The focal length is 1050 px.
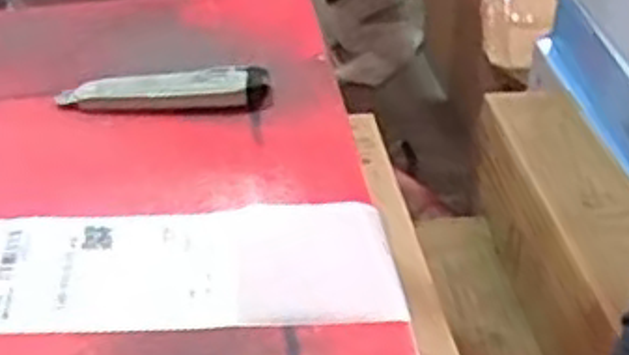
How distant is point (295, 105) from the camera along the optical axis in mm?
781

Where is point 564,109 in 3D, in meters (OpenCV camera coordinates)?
(0.279, -0.076, 1.197)

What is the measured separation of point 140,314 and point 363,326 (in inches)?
5.07

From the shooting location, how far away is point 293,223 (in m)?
0.666

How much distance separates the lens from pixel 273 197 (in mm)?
688

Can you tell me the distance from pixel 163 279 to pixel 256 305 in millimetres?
61

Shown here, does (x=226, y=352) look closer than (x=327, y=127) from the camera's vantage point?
Yes

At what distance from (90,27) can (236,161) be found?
22.6cm

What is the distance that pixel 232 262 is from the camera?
641mm

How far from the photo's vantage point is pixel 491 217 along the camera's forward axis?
126.8 cm

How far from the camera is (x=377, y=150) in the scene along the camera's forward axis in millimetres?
1283

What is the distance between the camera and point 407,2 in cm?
260.3

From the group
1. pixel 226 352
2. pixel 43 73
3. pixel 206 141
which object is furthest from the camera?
pixel 43 73

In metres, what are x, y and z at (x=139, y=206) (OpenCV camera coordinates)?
(-0.118, 0.019, 0.697)

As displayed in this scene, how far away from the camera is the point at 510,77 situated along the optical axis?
5.062ft

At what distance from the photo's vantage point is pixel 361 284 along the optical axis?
24.44 inches

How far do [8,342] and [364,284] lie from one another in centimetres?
20.9

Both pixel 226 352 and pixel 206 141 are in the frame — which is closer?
pixel 226 352

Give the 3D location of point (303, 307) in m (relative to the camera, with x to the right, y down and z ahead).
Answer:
(-0.007, 0.076, 0.610)

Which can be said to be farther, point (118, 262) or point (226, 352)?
point (118, 262)

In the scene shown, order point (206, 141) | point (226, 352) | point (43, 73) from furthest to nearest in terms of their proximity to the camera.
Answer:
point (43, 73) → point (206, 141) → point (226, 352)

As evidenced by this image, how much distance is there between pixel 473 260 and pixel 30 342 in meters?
0.676

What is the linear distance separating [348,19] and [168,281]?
6.111 ft
